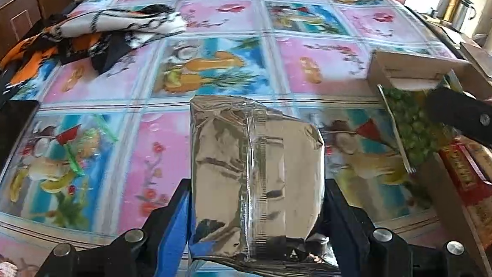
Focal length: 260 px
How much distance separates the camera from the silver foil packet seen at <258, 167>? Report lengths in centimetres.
10.6
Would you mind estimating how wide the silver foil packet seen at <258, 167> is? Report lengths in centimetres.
5.4
